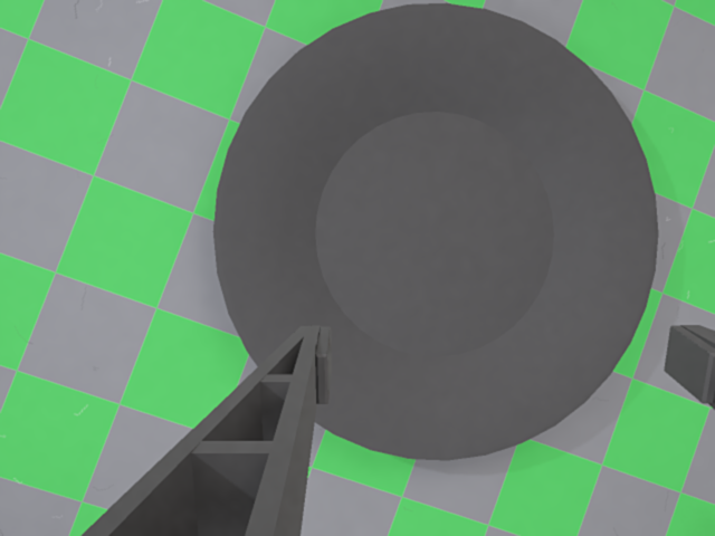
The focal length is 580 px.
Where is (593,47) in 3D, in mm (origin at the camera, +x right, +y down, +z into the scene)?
(106, -99, 260)

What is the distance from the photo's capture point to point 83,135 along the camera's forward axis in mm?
232

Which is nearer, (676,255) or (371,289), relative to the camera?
(371,289)

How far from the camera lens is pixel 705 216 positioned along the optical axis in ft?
0.878

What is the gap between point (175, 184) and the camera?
23.7 cm

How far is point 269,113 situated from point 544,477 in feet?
0.647

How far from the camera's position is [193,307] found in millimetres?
238

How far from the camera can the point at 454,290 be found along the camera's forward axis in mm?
248

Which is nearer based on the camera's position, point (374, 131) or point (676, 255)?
point (374, 131)

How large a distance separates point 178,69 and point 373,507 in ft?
0.661

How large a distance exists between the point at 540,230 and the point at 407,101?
3.18 inches

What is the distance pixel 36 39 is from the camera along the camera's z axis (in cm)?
22.9

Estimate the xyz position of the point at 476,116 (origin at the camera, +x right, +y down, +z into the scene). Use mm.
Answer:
(51, -65, 248)

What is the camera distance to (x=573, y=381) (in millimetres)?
243

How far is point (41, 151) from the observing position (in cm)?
23.0

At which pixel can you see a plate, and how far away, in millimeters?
(439, 228), 247 millimeters

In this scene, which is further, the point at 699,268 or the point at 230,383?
the point at 699,268

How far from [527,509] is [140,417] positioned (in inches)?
6.81
